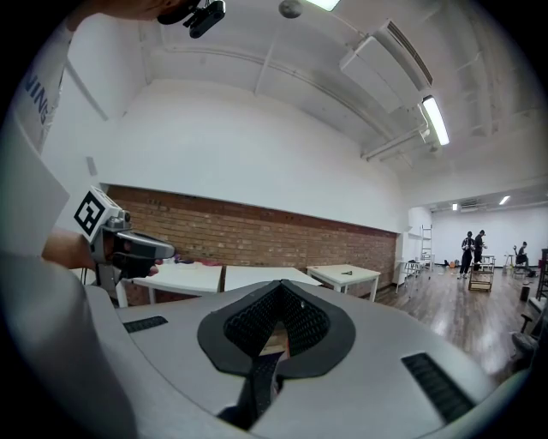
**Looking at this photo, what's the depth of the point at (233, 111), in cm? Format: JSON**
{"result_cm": 127.5}

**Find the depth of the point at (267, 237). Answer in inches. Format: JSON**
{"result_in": 58.1}

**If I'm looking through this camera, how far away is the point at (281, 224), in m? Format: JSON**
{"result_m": 1.552}

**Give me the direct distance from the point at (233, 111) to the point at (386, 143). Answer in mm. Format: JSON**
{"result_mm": 2423}

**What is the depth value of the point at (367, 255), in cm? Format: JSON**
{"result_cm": 215.0}

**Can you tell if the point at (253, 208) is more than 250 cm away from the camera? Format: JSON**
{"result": false}

